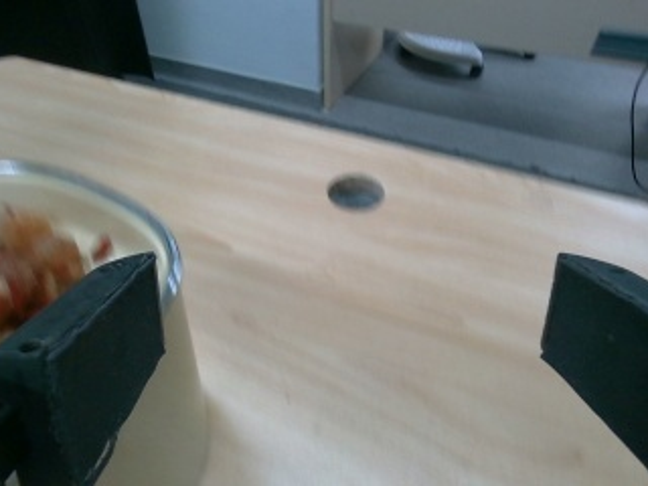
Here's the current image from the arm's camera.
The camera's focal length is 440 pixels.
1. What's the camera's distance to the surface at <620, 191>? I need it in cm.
131.3 centimeters or so.
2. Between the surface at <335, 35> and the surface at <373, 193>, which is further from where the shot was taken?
The surface at <335, 35> is further.
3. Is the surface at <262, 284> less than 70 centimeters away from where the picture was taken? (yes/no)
Yes
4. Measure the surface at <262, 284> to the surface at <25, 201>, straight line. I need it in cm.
I get 15.6 centimeters.
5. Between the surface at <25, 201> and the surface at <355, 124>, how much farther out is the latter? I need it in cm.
138.1 centimeters, approximately.
